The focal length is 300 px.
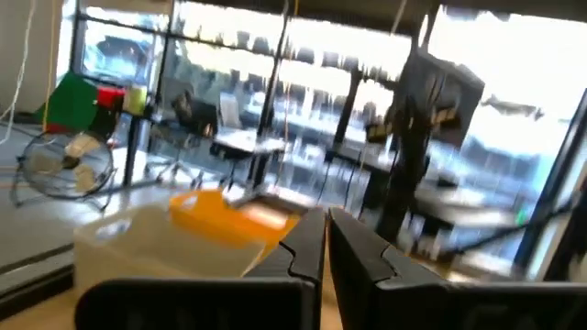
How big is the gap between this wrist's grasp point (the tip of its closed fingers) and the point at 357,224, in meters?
0.02

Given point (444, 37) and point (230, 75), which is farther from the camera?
point (230, 75)

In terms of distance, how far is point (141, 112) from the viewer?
2403 millimetres

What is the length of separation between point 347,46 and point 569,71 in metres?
2.12

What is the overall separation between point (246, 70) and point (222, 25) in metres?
0.63

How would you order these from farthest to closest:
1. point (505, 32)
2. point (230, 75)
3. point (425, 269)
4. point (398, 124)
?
point (230, 75)
point (505, 32)
point (398, 124)
point (425, 269)

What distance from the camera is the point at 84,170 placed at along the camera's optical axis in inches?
89.01

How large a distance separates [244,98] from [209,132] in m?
1.58

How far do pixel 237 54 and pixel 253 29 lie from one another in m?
0.36

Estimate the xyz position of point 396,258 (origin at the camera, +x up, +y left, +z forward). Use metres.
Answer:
(-0.021, -0.023, 0.067)

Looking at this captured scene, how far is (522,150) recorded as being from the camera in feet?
10.03

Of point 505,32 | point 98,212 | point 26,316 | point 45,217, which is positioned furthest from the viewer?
point 505,32

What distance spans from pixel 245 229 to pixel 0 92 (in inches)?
201.71

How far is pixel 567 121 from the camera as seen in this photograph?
2.90 m

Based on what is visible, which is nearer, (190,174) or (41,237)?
(41,237)

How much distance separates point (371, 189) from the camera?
1.21 meters

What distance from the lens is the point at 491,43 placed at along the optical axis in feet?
9.62

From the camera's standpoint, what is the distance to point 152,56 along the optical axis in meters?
4.02

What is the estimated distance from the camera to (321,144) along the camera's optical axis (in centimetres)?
350.0

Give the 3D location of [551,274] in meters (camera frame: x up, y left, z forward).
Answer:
(-0.235, -0.564, 0.649)

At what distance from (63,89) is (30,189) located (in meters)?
2.42

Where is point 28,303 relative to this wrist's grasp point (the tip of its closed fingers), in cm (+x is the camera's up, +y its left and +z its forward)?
(-12.3, 29.0, 19.9)

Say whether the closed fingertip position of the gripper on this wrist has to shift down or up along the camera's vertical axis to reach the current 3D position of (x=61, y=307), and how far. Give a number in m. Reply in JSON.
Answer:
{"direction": "down", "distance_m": 0.132}

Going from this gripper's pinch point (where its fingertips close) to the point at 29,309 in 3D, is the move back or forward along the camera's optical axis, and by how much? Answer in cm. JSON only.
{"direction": "forward", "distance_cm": 19.8}

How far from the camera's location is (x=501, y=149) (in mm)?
3114

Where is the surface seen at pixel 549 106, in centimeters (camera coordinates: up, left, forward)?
(60.4, -250.3, 290.1)

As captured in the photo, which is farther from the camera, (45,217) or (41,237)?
(45,217)
